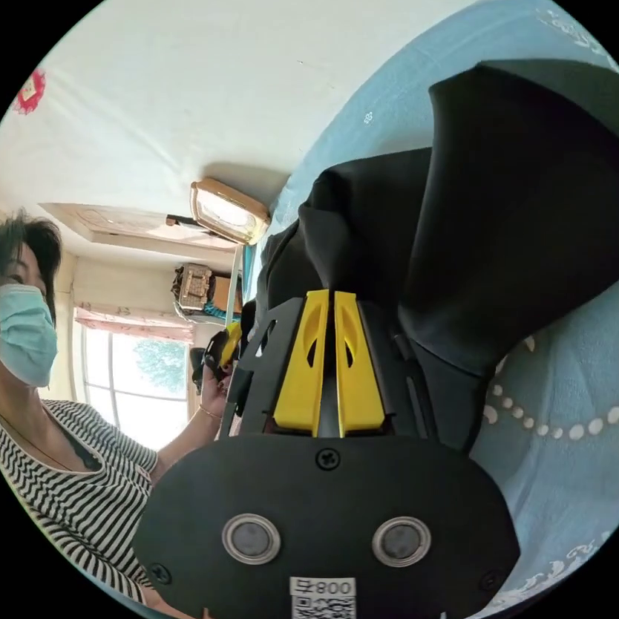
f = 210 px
Relative to the camera, the point at x=341, y=485 sits at a depth of 4.0 centimetres.
Measured from the camera, the point at x=390, y=367 is 7.4 centimetres away.
The straight-line distance between the point at x=390, y=367 and the point at x=178, y=197 is 96.3 centimetres.
